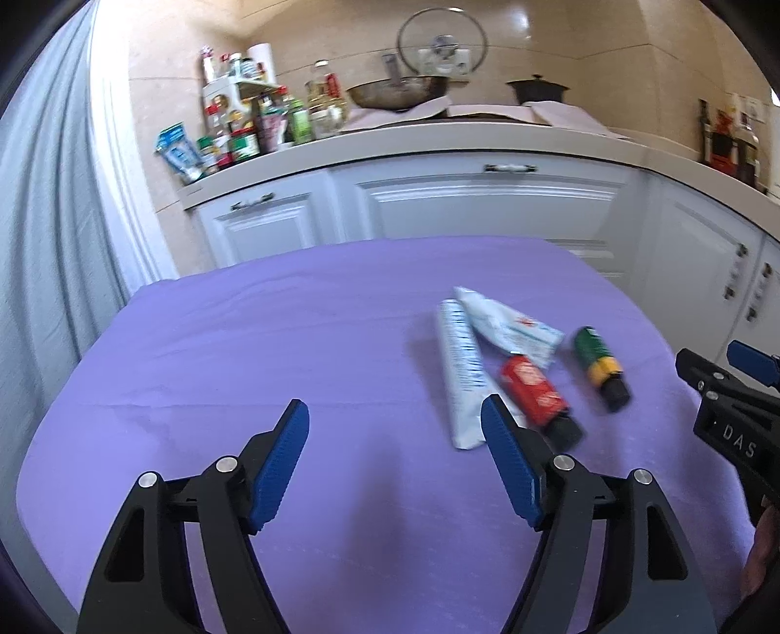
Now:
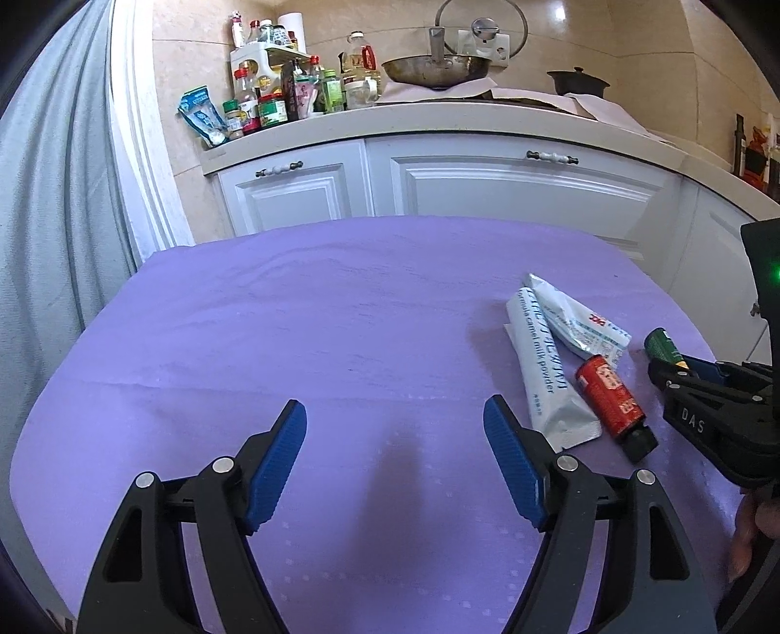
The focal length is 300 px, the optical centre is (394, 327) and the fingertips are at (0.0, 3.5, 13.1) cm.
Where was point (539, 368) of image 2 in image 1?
[456, 370]
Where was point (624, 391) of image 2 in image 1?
[547, 386]
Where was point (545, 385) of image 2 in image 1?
[462, 385]
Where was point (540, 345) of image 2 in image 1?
[457, 350]
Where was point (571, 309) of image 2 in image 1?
[500, 315]
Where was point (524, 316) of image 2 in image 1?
[444, 325]
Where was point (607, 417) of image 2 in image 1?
[529, 411]
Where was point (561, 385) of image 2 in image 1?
[479, 384]
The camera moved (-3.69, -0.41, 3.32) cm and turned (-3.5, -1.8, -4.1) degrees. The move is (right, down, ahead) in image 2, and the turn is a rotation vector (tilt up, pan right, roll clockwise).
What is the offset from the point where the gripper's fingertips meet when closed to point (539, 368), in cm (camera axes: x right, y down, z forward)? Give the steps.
Match in image 1: (456, 370)
Lens distortion: too large to triangulate
Depth by eye ≈ 15.4 cm
Right of the camera ≈ 8.2 cm
Down from the camera ≈ 2.3 cm
From the fingertips = (right, down, depth) - fingertips = (8.2, 2.3, 15.4) - (0.0, 3.5, 13.1) = (8.2, -1.2, 2.3) cm
Between the fingers? no
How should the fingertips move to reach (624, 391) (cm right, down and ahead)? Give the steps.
Match in image 1: (547, 386)
Lens distortion: too large to triangulate
Depth by eye ≈ 13.1 cm
Right of the camera ≈ 13.2 cm
Down from the camera ≈ 3.6 cm
From the fingertips = (right, down, depth) - fingertips = (13.2, 3.6, 13.1) - (0.0, 3.5, 13.1) = (13.2, 0.1, 0.0) cm
Between the fingers? no
